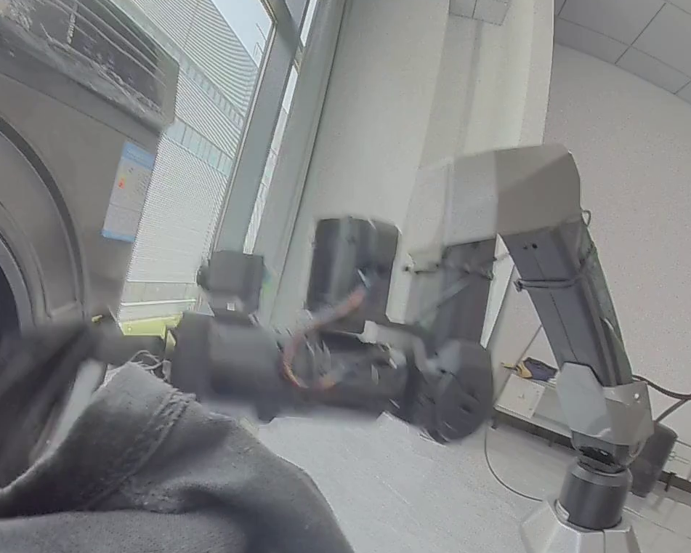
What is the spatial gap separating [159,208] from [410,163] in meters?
1.68

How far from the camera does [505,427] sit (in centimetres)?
255.9

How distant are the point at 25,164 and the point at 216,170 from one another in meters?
1.77

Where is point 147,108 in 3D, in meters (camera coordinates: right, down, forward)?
(-0.201, -0.191, 0.355)

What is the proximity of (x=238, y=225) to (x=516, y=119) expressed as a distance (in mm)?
2007

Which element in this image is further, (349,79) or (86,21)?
(349,79)

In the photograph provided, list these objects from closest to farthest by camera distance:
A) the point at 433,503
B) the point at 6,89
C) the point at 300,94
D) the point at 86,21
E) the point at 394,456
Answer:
the point at 6,89 < the point at 86,21 < the point at 433,503 < the point at 394,456 < the point at 300,94

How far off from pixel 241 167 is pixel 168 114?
1776 mm

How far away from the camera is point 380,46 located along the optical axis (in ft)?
8.38

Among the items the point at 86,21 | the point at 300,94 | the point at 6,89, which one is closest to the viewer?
the point at 6,89

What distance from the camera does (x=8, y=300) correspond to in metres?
0.25

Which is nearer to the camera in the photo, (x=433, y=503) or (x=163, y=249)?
(x=433, y=503)

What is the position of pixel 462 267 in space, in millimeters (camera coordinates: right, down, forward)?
(77, -6, 258)

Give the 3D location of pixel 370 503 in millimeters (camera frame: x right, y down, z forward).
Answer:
(119, 696, 1094)

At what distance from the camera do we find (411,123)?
2.56 m

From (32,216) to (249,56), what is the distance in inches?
79.22

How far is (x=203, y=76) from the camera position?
1.52 meters

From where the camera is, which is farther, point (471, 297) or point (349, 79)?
point (349, 79)

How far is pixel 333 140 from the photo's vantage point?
2531 millimetres

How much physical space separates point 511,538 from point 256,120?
2.29 meters

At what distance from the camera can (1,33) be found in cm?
16.8

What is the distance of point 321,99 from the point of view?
239.2 centimetres

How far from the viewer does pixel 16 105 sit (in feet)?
0.67
